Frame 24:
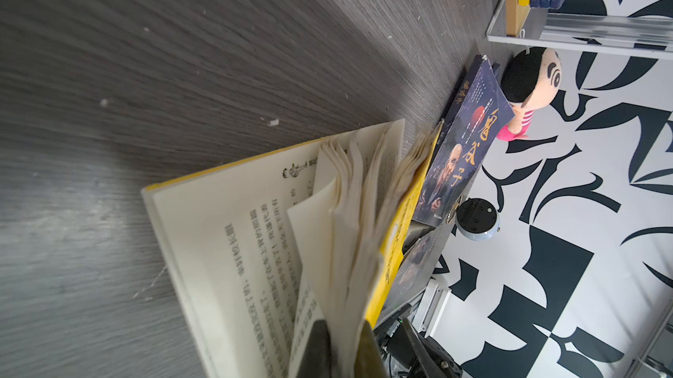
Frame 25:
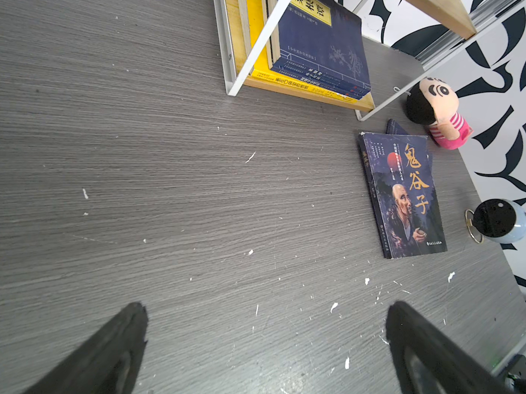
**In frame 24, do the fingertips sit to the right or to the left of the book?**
Left.

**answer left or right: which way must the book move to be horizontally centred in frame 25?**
Left.

